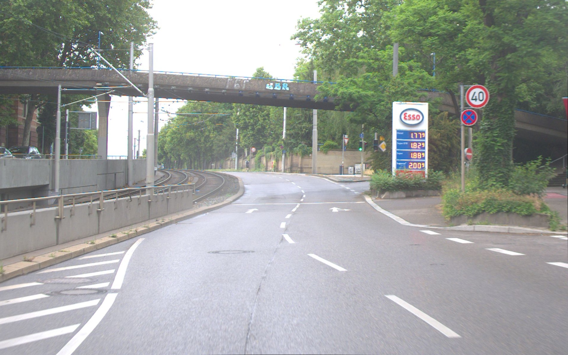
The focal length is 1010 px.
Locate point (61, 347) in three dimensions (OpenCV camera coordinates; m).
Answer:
(-1.90, 1.49, 8.73)

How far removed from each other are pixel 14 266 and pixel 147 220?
39.8 ft

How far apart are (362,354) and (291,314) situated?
249cm

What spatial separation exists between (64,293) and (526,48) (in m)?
15.0

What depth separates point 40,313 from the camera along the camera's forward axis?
36.0 ft

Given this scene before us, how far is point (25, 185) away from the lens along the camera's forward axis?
144 feet

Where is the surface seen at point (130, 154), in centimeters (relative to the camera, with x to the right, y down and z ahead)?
(-1037, -131, 6922)

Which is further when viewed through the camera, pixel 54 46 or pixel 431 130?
pixel 54 46

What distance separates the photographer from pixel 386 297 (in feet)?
38.9

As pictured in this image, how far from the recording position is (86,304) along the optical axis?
38.2 feet

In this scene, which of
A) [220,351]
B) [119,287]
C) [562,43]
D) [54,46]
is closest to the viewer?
[220,351]

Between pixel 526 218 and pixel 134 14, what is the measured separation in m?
58.9

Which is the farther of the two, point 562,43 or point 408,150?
point 408,150

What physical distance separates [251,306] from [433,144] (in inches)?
1596

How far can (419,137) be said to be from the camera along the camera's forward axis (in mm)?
50805

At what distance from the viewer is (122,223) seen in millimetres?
23706

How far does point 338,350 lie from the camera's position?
8389 millimetres

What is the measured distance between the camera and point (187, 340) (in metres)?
9.01

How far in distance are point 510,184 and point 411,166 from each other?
80.3 ft

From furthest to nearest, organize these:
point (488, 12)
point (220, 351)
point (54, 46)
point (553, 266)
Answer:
point (54, 46), point (488, 12), point (553, 266), point (220, 351)

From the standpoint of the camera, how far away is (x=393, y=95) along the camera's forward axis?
174ft

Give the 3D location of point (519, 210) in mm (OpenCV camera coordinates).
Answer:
(5453, 839, 23258)

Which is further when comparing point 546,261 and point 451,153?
point 451,153
